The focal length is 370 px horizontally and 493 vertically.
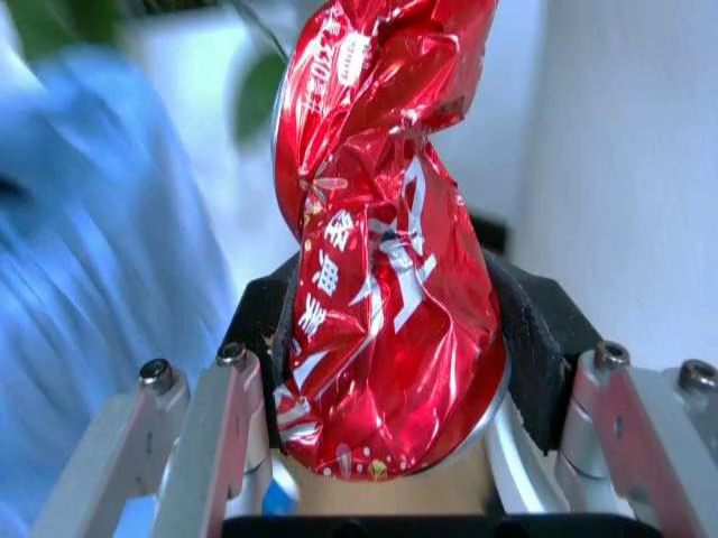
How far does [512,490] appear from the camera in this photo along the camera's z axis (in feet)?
1.09

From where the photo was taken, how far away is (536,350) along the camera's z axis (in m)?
0.09

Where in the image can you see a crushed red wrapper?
[381, 281]
